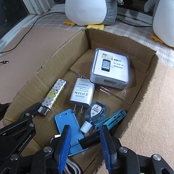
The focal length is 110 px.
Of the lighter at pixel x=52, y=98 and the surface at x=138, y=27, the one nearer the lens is the lighter at pixel x=52, y=98.
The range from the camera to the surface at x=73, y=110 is 8.0 inches.
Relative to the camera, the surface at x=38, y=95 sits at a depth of 8.5 inches.
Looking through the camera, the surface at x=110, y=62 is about 7.8 inches away.
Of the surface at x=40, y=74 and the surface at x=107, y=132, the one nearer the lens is the surface at x=107, y=132.
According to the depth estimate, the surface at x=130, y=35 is 11.6 inches from the camera.
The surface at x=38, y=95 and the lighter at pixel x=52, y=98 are 1.3 inches apart.
